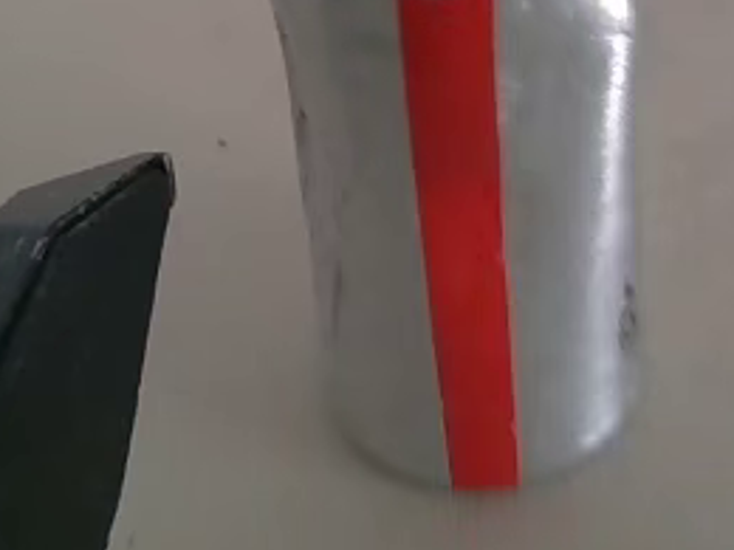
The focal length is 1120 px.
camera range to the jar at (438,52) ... 0.12 m
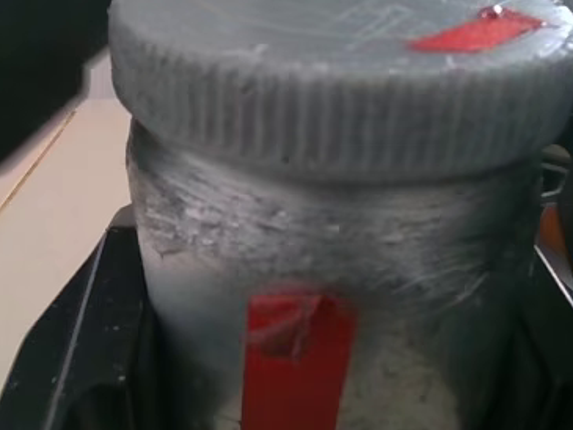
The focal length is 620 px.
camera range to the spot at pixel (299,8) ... 0.06 m
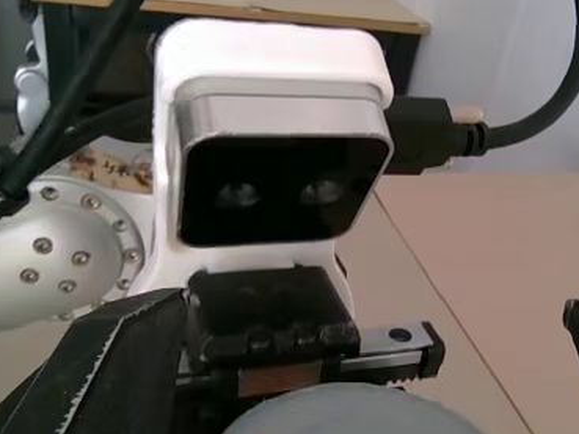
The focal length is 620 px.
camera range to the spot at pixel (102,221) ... 0.21 m
